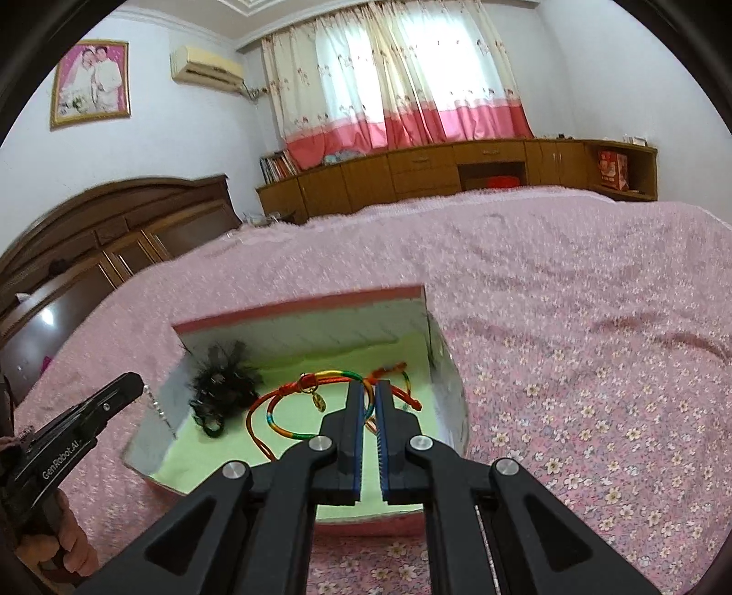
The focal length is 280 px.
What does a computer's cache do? It keeps frequently used data close at hand so it can be fetched more quickly.
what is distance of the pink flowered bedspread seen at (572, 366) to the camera 183 mm.
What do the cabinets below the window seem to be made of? Brown wood
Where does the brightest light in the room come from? It comes through the curtained window at the back of the room.
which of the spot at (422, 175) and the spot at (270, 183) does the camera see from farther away The spot at (270, 183).
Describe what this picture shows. A gripper reaches toward an open box holding a colourful braided cord and a dark frilly item, on a bed with a flowered cover in a bedroom with wooden cabinets and a curtained window.
